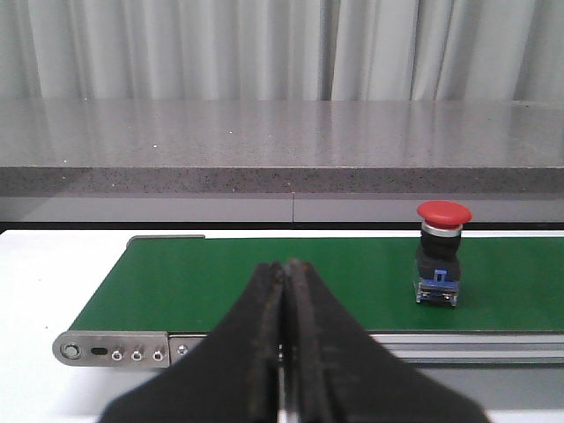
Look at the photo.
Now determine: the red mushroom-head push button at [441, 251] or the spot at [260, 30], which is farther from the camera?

the spot at [260, 30]

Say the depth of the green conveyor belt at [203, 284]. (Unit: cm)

36.8 cm

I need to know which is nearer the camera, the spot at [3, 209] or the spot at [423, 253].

the spot at [423, 253]

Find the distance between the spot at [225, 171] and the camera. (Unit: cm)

59.0 cm

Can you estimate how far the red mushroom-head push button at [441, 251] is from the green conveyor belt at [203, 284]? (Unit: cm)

19.6 cm

